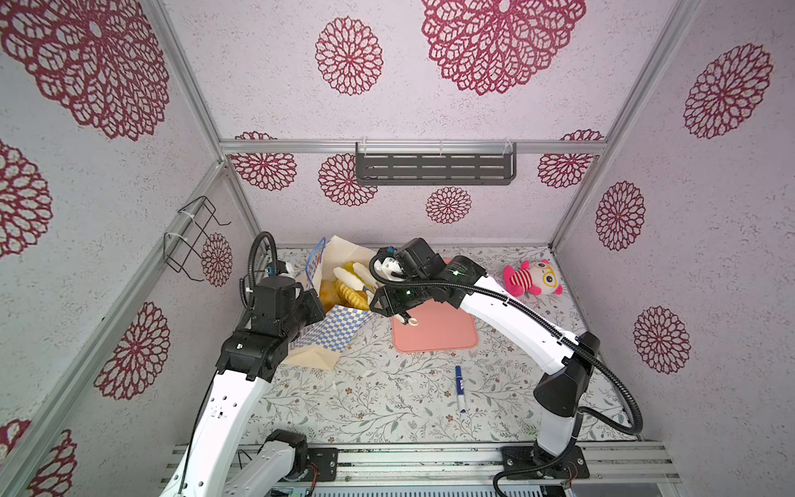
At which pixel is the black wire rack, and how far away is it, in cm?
(198, 215), 82.9 cm
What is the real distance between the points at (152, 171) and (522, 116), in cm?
97.9
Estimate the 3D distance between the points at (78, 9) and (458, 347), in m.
1.11
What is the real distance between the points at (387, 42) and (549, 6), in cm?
38.0
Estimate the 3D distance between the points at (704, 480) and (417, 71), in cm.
118.3
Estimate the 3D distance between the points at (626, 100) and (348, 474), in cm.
123.3
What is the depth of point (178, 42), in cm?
75.6
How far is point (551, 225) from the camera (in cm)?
120.9
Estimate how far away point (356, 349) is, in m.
0.96
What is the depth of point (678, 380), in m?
0.74
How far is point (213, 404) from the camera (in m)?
0.43
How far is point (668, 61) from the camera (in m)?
0.76
